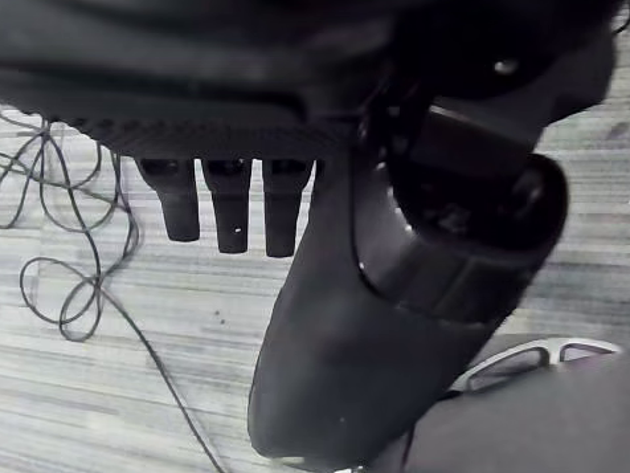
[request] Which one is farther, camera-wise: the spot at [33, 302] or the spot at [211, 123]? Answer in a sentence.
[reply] The spot at [33, 302] is more distant.
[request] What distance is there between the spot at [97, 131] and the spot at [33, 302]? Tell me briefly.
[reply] ~82.2 centimetres
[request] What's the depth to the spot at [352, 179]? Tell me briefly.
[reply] Roughly 7.1 centimetres from the viewpoint.
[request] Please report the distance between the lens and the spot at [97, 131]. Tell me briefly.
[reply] Roughly 6.4 centimetres.
